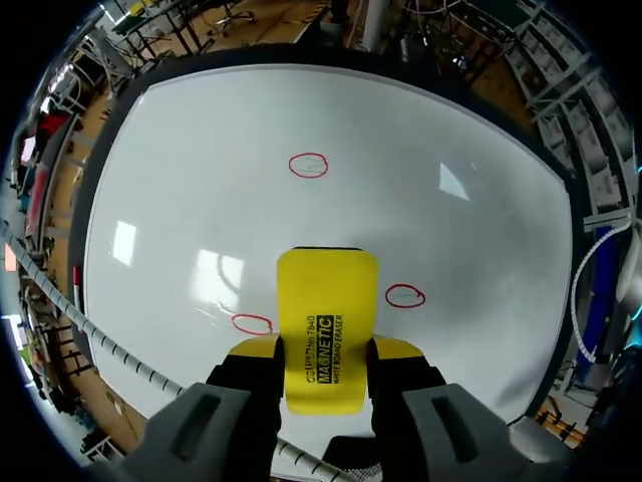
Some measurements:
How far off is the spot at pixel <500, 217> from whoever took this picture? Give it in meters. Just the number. 0.192
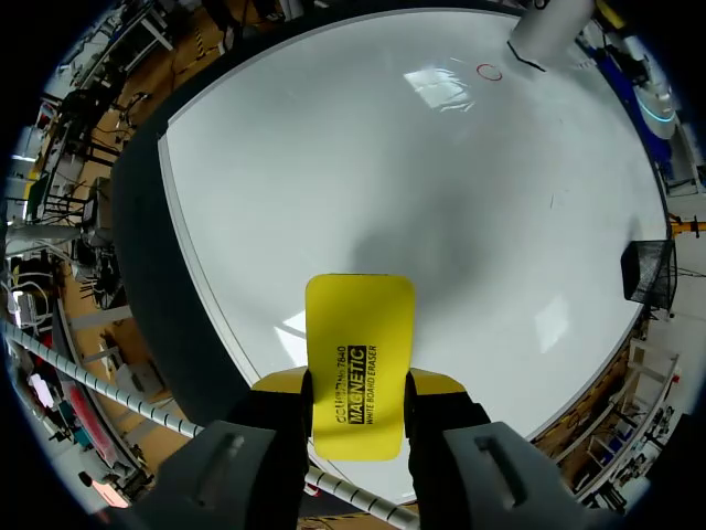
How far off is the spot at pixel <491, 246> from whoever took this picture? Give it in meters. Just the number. 0.171
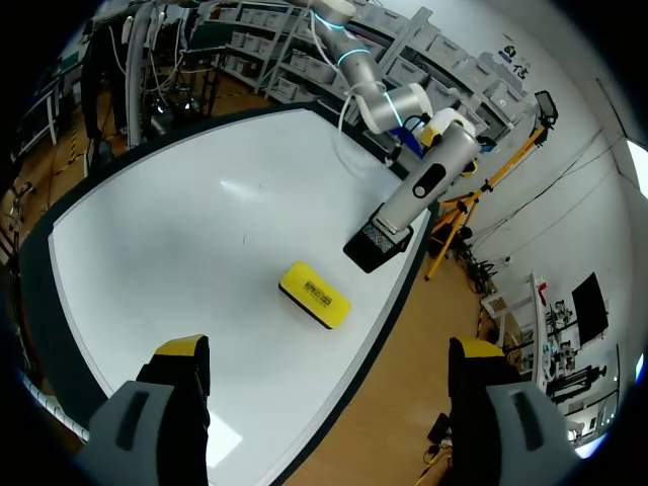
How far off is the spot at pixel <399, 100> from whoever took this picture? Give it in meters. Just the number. 0.405
